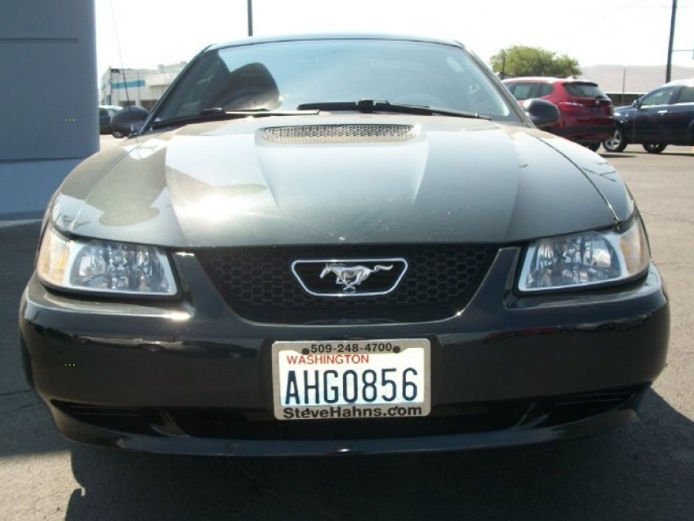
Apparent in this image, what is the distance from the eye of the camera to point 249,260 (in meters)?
2.05

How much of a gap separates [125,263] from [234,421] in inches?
19.0

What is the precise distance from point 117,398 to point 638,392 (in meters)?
1.30

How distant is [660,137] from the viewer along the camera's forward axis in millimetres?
17982

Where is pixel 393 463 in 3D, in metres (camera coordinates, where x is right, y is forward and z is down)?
(0.14, 2.62, 0.63)

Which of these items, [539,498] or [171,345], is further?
[539,498]

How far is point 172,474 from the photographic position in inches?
101

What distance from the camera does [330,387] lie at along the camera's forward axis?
1.96 m

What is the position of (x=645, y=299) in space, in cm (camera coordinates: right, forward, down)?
(75, 215, 10)

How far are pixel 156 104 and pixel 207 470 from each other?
1776 mm

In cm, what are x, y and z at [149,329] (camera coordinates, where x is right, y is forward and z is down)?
(-47, 199, 16)

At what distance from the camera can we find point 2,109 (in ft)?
30.5

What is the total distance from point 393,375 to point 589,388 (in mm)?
492

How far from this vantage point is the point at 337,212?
83.3 inches

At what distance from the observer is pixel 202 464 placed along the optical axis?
2619 mm

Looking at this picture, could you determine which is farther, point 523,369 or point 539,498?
point 539,498

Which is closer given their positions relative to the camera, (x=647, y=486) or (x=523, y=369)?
(x=523, y=369)

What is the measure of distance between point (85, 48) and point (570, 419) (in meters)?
8.70

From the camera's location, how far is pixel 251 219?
6.89 ft

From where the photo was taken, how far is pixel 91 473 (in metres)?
2.58

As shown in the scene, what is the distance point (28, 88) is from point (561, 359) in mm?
8678
